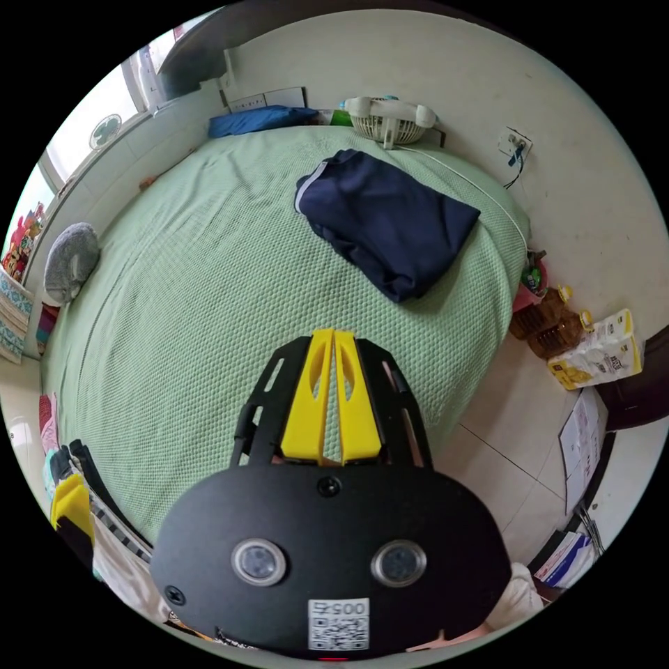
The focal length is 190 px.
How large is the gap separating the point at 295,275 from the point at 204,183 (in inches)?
20.41

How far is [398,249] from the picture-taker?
0.801ft

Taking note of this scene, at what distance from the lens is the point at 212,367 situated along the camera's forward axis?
0.224m

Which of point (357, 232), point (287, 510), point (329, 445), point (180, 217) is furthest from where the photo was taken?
point (180, 217)

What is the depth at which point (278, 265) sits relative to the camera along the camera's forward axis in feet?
0.866

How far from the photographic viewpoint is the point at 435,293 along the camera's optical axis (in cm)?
25.3

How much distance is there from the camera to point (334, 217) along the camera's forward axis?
25.2 cm

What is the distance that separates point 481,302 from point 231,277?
0.386 meters

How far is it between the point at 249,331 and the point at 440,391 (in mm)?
255

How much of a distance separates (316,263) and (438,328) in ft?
0.631

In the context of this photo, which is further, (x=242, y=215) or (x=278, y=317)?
(x=242, y=215)

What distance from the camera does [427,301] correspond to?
0.822 ft

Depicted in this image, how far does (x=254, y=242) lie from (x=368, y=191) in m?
0.209

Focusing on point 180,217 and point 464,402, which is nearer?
point 464,402

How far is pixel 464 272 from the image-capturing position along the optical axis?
0.853ft

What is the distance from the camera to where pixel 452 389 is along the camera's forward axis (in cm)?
22.6

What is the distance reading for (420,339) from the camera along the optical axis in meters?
0.235

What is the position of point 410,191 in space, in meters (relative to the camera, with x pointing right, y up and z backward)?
(0.133, 0.267, -0.282)

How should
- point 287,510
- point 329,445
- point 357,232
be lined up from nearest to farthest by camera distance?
point 287,510, point 329,445, point 357,232

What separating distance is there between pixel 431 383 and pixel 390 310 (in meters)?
0.106

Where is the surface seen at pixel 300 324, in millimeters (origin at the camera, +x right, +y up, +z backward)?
(-45, 17, -238)

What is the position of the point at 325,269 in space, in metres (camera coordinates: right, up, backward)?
(-0.016, 0.097, -0.264)
